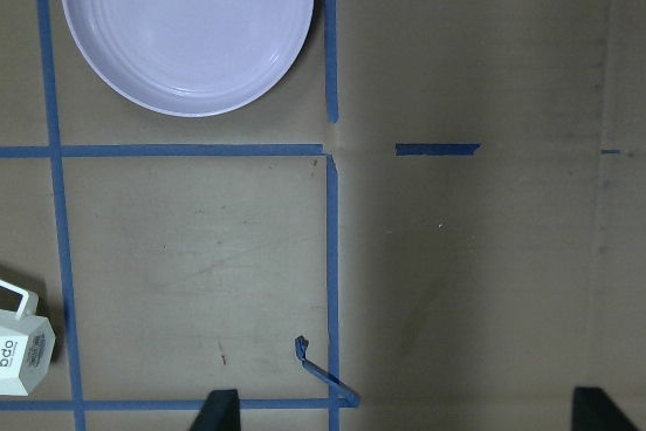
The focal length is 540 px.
<question>So is the plate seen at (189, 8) left of the fingers, or right of them?</question>
<answer>left</answer>
<question>Estimate the camera's range to the plate.</question>
<answer>44.9 centimeters</answer>
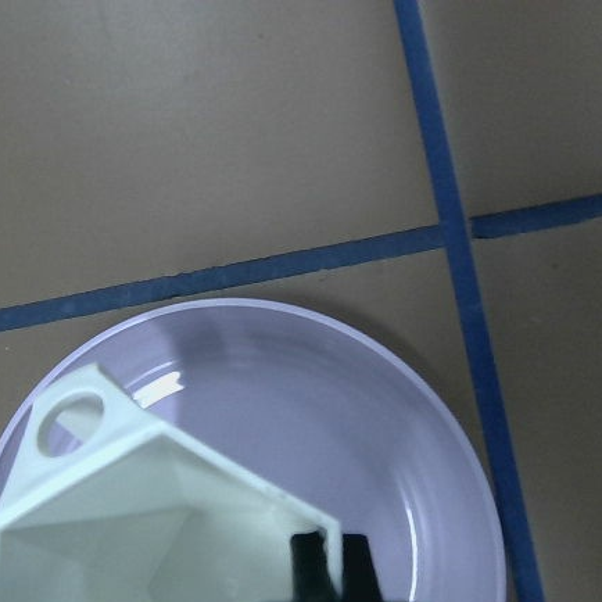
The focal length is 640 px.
<question>So is the plate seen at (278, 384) left of the fingers, or right of them?</question>
<answer>left</answer>
<question>Estimate the camera's range to the plate.</question>
<answer>26.0 centimeters</answer>
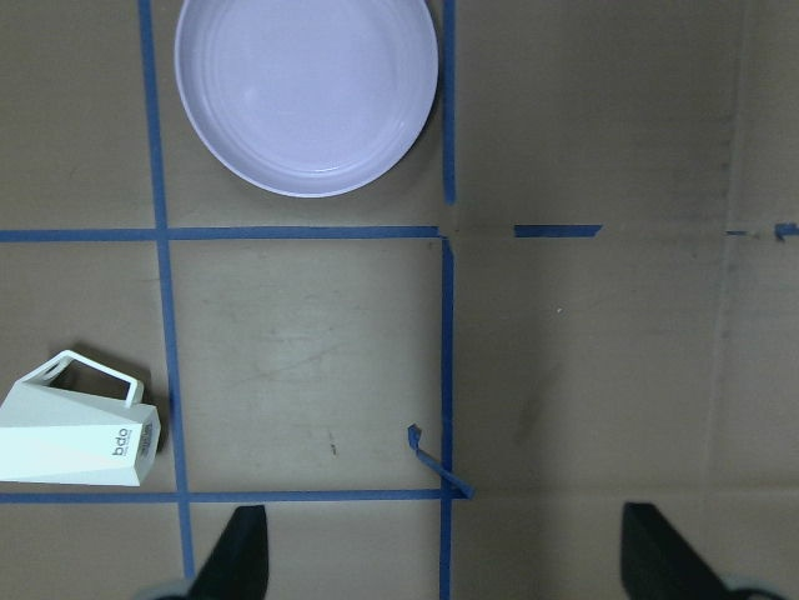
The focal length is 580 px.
<question>So is the plate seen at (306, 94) left of the fingers, or right of them?</question>
<answer>left</answer>
<question>Estimate the camera's range to the plate.</question>
<answer>46.2 centimeters</answer>
